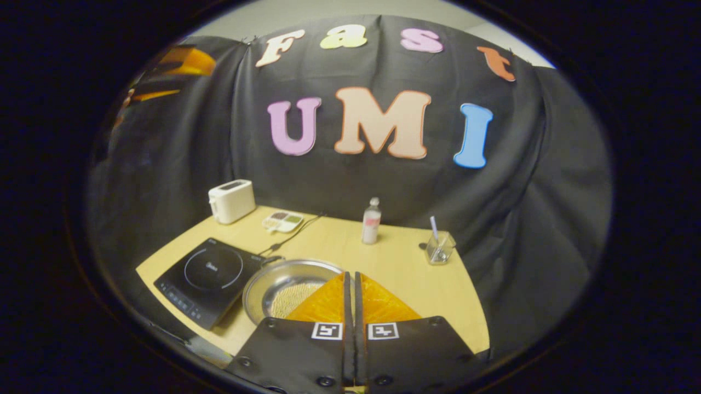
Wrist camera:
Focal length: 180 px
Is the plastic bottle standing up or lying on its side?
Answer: The bottle is standing upright.
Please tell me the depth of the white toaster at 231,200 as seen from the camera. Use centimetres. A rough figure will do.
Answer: Depth: 66 cm.
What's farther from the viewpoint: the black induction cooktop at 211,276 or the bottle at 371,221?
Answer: The bottle, I'd say.
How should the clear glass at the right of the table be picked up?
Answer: Grip it gently around its sides and keep it upright so that what's standing in it doesn't fall out.
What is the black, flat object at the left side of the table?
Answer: It is a portable cooktop with a circle marked on its top.
